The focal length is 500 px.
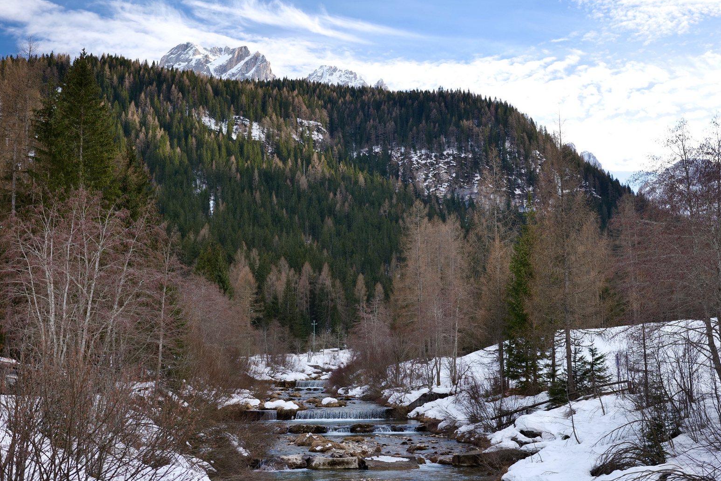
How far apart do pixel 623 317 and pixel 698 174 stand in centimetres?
518

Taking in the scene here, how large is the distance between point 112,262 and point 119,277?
201 cm

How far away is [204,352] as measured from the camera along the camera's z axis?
88.1ft

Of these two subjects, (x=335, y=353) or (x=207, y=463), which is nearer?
(x=207, y=463)

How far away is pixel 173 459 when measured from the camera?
11.8 metres

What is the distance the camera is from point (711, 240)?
14.3 m

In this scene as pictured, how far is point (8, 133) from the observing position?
30790mm

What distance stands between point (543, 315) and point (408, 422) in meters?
11.1

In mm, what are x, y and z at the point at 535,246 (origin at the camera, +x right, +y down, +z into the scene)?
(9717, 318, 28213)

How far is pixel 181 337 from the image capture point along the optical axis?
2414cm

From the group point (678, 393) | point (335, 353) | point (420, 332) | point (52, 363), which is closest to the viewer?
point (52, 363)

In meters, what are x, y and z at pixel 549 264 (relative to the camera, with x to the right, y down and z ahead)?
(9.31, 1.17, 24.91)

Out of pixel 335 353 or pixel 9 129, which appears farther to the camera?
pixel 335 353

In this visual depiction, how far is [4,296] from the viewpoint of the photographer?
1849 centimetres

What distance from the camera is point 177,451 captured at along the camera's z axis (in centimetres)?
1144

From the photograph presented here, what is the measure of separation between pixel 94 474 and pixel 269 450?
16363 mm

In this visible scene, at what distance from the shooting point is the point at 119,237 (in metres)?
18.6

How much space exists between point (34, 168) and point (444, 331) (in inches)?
1149

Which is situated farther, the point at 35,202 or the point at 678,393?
the point at 35,202

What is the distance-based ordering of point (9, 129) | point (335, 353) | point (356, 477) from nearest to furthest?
point (356, 477), point (9, 129), point (335, 353)

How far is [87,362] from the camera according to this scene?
6998mm

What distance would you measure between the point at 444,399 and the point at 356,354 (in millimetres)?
20665

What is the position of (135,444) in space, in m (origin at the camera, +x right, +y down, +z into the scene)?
(-3.78, 3.43, 8.43)
